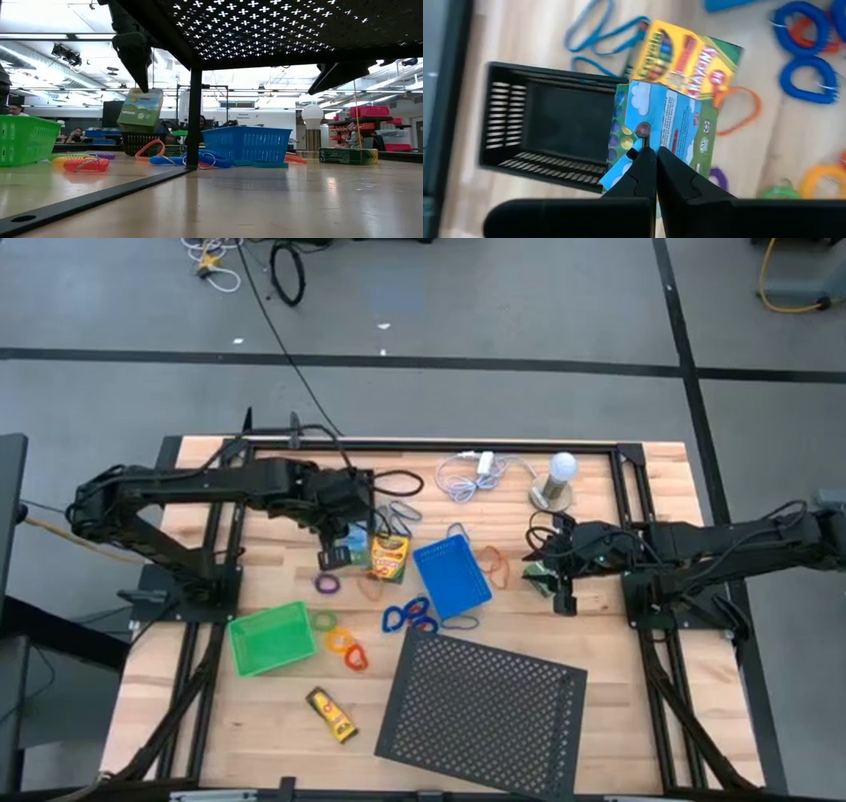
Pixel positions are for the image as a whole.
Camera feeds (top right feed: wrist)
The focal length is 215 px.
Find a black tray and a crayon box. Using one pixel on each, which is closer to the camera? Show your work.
Black tray: pixel (545, 129), depth ≈ 26.6 cm
Crayon box: pixel (688, 63), depth ≈ 21.5 cm
Comparison: 21.5 < 26.6
Closer to the camera: crayon box
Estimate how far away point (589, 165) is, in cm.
25.1
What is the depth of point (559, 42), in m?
0.26
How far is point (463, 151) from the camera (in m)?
0.29
